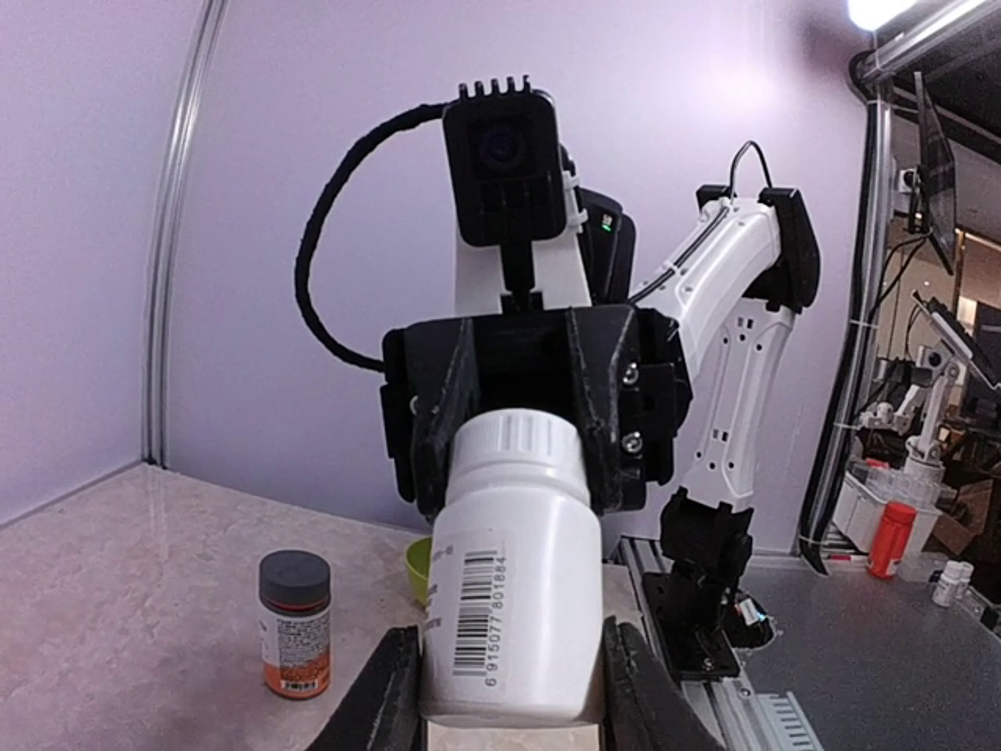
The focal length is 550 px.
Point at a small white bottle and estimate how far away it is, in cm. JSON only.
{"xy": [512, 629], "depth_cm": 7.8}
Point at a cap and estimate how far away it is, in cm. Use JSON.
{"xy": [293, 574], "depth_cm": 34.3}
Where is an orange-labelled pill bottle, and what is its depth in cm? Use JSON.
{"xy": [293, 621], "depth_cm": 33.2}
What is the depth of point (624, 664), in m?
0.079
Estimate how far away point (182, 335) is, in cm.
75.5
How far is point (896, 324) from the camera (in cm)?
65.8
